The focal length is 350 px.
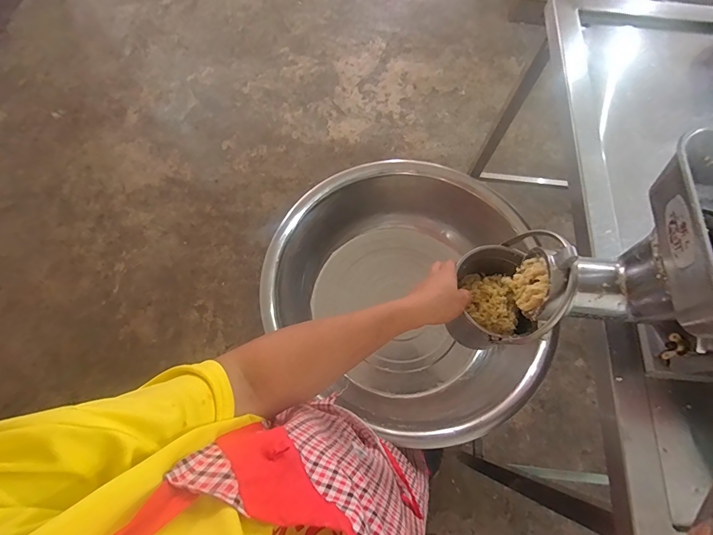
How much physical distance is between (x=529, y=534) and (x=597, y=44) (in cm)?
137.7

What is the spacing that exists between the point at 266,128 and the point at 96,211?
79.2cm

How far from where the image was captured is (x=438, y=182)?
0.844 metres

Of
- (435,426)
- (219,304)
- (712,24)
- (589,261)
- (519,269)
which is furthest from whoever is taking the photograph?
(219,304)

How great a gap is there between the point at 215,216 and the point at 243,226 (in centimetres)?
13.9

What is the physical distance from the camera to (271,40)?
1.792 m

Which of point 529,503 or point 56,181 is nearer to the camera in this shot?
point 529,503

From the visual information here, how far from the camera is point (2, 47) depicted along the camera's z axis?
1.805m

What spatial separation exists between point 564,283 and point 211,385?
38.6 cm

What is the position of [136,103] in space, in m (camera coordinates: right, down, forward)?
(-1.035, -0.771, 1.683)

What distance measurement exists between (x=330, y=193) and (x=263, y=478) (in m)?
0.666

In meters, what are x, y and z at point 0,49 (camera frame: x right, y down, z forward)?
(-1.762, -1.077, 1.777)

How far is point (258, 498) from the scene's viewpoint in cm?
21.9

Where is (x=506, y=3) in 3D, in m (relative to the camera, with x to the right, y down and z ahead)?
(0.816, -1.430, 1.931)

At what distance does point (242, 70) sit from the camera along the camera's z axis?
1.721m

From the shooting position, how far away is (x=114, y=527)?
0.595 ft

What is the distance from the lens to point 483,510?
3.728 feet

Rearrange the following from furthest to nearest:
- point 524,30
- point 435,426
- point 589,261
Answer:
point 524,30 → point 435,426 → point 589,261

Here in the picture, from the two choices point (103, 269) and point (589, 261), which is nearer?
point (589, 261)

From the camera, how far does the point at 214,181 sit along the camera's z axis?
1.534 m

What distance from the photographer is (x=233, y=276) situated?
1406 mm

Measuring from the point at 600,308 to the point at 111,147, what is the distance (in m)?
1.931
